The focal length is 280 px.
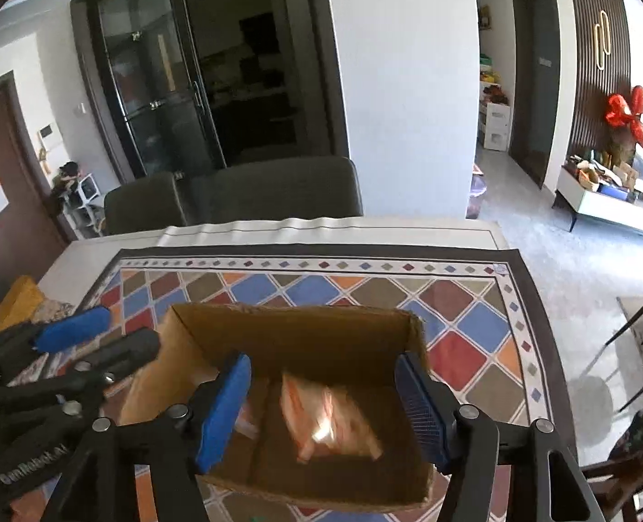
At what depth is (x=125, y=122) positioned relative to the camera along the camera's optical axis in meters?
1.323

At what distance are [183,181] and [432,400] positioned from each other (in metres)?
1.844

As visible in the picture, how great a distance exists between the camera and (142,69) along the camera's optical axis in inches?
43.67

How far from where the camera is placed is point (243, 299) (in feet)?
1.472

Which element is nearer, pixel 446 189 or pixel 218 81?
pixel 446 189

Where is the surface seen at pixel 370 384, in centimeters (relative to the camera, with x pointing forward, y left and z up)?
(29.1, -5.5, -13.8)

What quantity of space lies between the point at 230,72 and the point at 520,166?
3497 mm

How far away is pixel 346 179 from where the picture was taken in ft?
1.921

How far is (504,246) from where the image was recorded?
45.9 centimetres

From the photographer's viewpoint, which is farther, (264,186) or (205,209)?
(205,209)

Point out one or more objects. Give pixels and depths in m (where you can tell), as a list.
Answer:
- diamond-patterned tablecloth (464, 326): 0.349 m
- orange-and-white biscuit packet (327, 426)

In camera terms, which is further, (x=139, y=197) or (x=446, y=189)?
(x=446, y=189)

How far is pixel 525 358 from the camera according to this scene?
28.8 centimetres

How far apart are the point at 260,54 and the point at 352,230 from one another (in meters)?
3.220

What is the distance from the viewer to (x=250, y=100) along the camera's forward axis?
2847 mm

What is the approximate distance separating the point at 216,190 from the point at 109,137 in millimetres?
1467

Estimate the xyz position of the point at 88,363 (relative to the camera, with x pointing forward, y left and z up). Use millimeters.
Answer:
(81, 97, -41)

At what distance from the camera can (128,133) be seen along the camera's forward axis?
1381 mm
